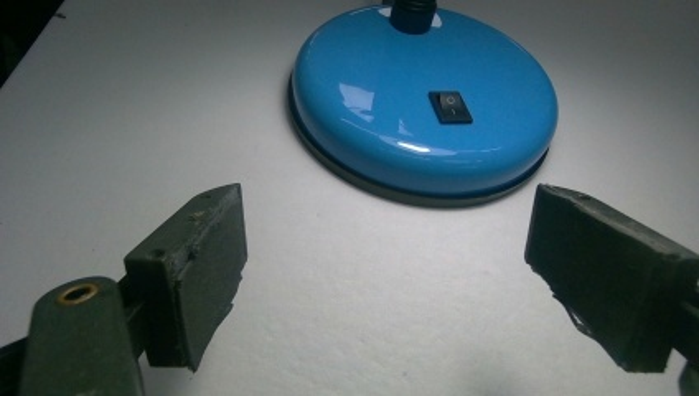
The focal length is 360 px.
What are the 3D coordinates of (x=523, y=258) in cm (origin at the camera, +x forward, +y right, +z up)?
(15.3, 7.5, -2.6)

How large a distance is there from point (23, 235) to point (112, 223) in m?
0.032

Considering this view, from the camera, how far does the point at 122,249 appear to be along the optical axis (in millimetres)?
138

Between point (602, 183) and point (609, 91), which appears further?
point (609, 91)

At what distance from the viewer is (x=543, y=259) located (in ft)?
0.291

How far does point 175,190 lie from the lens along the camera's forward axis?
157 millimetres

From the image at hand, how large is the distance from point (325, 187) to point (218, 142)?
0.192 ft

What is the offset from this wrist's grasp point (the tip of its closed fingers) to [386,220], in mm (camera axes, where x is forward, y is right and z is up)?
(46, 6, -8)

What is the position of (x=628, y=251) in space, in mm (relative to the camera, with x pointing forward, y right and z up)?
(67, 53, -10)

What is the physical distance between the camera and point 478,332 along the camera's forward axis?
0.132 m

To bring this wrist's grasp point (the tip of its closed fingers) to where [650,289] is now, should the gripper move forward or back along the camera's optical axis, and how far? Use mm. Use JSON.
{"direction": "back", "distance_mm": 48}

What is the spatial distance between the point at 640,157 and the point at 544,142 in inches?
2.95

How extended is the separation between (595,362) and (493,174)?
80 mm

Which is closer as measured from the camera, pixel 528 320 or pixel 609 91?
pixel 528 320

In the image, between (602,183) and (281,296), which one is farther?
(602,183)

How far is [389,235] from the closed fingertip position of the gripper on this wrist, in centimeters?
4.5

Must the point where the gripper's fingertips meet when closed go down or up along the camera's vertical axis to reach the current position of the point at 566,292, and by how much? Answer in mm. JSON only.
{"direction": "down", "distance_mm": 20}

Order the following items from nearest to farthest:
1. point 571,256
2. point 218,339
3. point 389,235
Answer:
point 571,256 < point 218,339 < point 389,235

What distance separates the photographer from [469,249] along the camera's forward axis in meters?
0.153

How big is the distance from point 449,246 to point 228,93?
0.141 m

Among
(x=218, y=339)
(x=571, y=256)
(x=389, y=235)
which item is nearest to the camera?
(x=571, y=256)

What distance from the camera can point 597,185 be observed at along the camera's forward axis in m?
0.183

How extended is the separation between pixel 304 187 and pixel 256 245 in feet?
0.115

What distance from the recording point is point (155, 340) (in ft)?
0.214

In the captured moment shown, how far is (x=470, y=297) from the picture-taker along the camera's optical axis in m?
0.140

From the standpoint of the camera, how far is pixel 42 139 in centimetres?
16.7

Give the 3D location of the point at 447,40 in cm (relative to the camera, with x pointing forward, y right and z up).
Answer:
(20.1, 5.5, 8.9)
